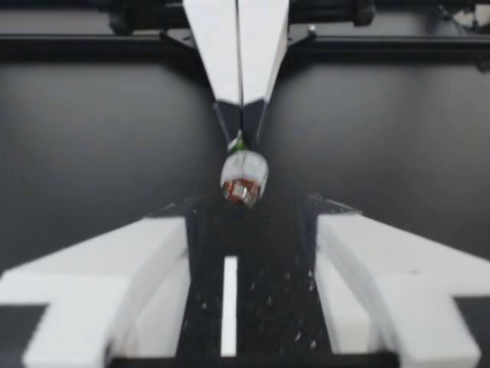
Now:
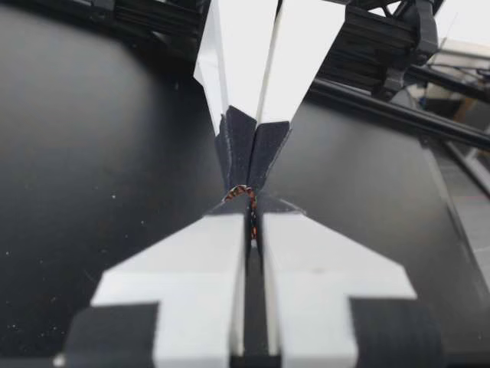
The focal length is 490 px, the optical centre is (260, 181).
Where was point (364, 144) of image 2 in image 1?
[418, 86]
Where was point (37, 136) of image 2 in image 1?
[110, 164]
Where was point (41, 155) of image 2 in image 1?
[117, 180]
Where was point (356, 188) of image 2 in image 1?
[418, 132]
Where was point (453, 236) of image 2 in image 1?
out of view
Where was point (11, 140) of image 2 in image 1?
[89, 174]
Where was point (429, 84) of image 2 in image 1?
[477, 6]
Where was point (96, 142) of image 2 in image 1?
[161, 156]
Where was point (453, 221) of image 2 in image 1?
out of view
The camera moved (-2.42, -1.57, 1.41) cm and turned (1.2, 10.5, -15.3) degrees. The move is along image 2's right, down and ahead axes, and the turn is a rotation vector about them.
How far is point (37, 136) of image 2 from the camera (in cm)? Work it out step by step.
Same point in image 1: (110, 164)
Lens distortion: small
Without the rotation = (110, 164) rotated by (-1.2, -10.5, 15.3) degrees = (16, 119)
Disparity in x = 16 - 37 = -21 px
Pixels from centre = 16 - 260 = -244 px
Depth = (focal length · move right - pixels from centre · move ahead) / disparity = (490 · (-2.42) - (-244) · 1.41) / (-21) = (-1185.8 - (-344.04)) / (-21) = -841.76 / (-21) = 40.1 cm
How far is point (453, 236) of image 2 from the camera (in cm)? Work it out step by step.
Same point in image 1: out of view, so can't triangulate
Depth ≈ 50.5 cm
